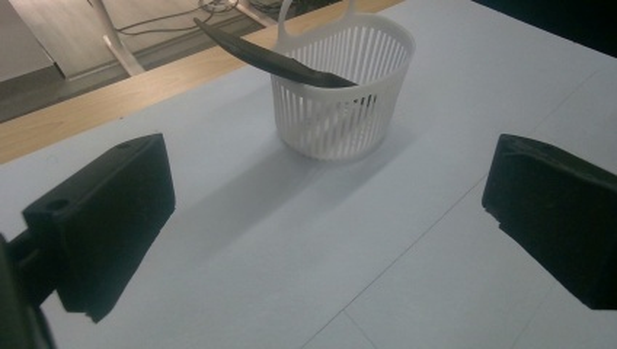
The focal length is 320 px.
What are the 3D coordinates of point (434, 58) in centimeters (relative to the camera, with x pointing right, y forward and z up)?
(17.7, 43.7, 16.0)

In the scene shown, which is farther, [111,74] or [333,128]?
[111,74]

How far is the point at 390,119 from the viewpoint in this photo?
322 millimetres

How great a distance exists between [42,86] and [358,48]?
1568 mm

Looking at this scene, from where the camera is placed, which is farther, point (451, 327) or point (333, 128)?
point (333, 128)

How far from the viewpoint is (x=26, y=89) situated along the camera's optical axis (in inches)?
51.53

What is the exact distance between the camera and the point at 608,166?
322 millimetres

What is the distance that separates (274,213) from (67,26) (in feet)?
6.653

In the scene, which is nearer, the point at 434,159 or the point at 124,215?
the point at 124,215

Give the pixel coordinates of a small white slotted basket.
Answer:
[342,87]

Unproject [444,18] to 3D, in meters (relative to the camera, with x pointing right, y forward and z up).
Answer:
(0.226, 0.513, 0.256)

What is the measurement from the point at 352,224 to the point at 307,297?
0.238 ft

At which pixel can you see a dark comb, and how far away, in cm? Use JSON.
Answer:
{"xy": [269, 58], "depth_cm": 21.3}

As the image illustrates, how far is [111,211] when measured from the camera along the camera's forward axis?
63 mm

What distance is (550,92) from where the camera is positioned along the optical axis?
399mm

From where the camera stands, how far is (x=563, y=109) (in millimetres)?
378

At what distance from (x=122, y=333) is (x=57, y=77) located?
1.609m

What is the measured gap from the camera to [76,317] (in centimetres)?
21.4

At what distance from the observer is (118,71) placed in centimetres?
142.4
